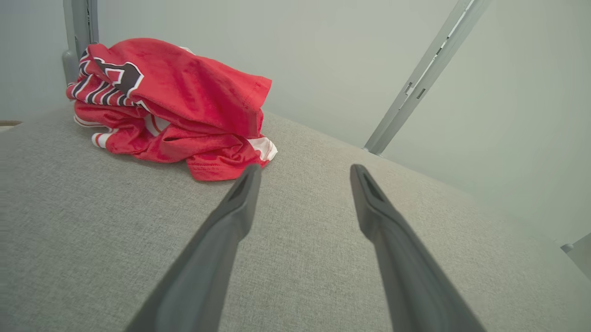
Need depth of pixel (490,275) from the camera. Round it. 12 in
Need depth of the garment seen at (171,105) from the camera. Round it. 9 in
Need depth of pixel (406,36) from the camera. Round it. 24 in
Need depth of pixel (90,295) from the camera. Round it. 6 in
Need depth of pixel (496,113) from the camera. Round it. 28 in
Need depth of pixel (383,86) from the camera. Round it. 27 in
